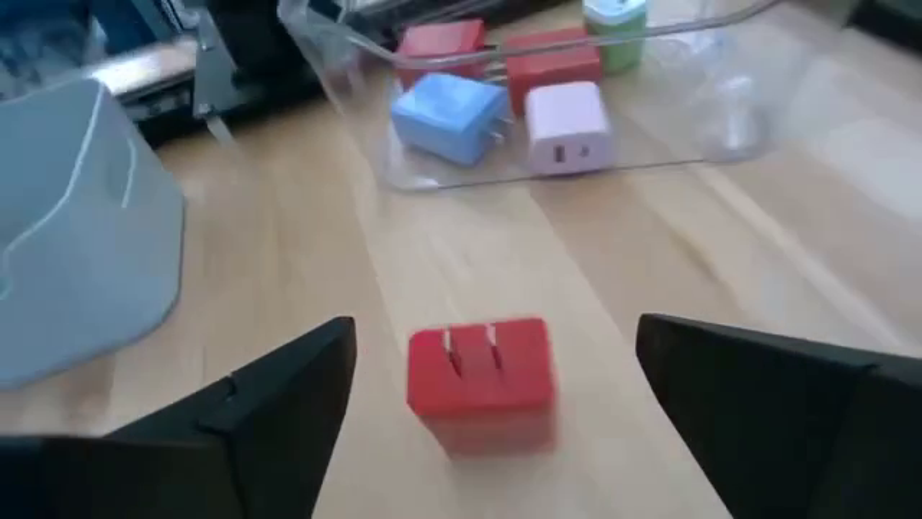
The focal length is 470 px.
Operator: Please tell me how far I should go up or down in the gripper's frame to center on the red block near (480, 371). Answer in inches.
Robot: down by 1 in
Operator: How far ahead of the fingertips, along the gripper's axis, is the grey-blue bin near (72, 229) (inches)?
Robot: 4 in
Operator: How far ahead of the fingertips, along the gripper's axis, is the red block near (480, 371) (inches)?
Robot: 1 in
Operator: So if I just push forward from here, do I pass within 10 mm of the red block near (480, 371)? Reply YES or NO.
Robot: NO
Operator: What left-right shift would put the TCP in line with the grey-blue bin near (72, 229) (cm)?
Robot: left by 18 cm
